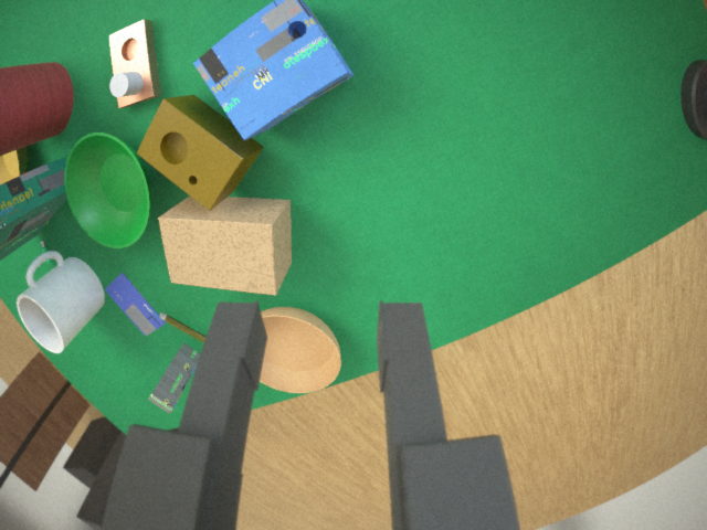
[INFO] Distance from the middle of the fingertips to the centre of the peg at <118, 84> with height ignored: 0.227 meters
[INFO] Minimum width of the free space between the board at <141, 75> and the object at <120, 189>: 0.027 meters
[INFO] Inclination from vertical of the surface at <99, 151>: 48°
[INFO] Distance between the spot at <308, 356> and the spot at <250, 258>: 0.170 meters
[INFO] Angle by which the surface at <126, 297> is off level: 0°
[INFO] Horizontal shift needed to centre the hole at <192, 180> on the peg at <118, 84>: 0.119 meters
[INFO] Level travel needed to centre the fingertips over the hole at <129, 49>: 0.246 meters
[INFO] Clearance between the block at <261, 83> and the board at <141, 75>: 0.069 meters
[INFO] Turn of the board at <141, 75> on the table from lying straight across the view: 85°
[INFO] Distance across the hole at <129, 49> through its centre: 0.023 meters
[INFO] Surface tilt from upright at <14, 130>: 1°
